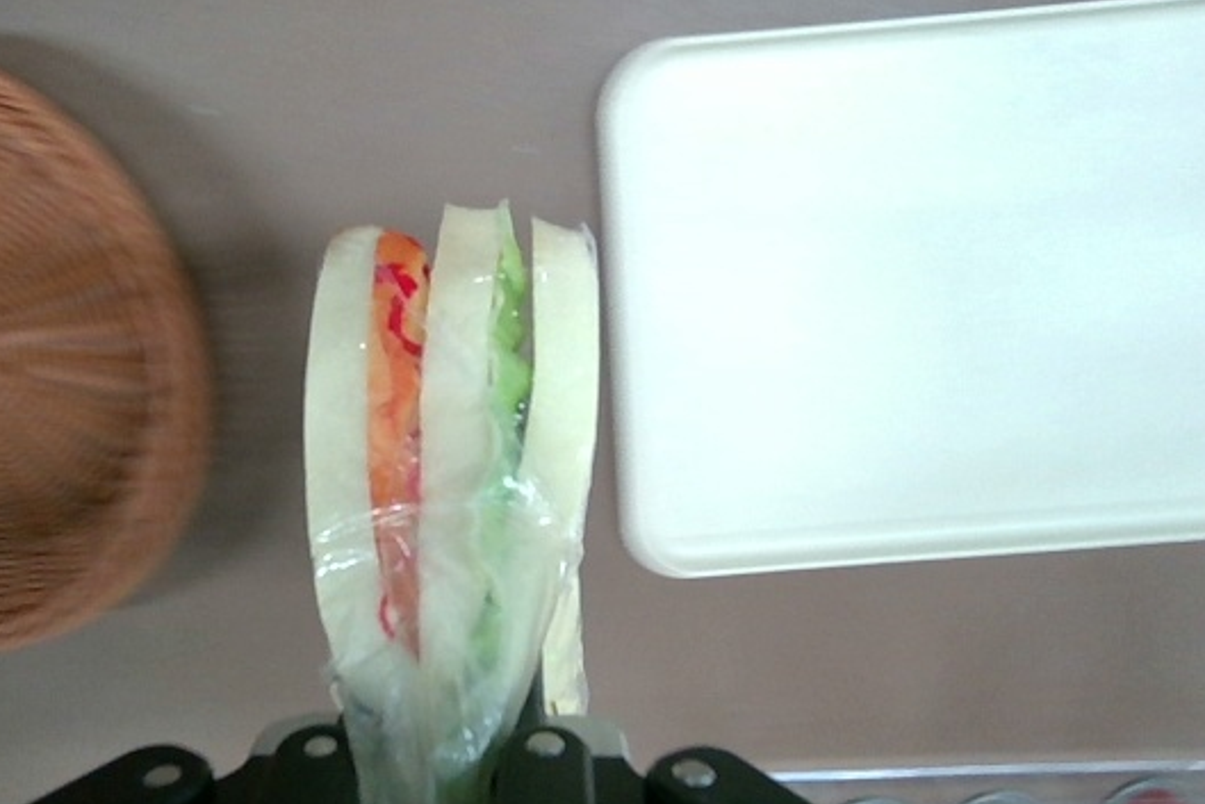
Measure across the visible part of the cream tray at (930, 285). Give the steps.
Actual size ≈ 27.1 cm
Edges: (916, 20), (956, 556)
Size in pixels = sqrt((956 - 916)^2 + (556 - 20)^2) = 537 px
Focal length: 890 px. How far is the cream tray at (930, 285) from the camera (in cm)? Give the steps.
Distance from the camera = focal length * actual size / size in pixels = 890 * 27.1 / 537 = 44.9 cm
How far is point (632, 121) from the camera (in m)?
0.402
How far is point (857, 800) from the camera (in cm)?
52.7
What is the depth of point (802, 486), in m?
0.459
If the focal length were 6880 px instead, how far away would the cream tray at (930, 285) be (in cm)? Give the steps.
Distance from the camera = focal length * actual size / size in pixels = 6880 * 27.1 / 537 = 347.2 cm
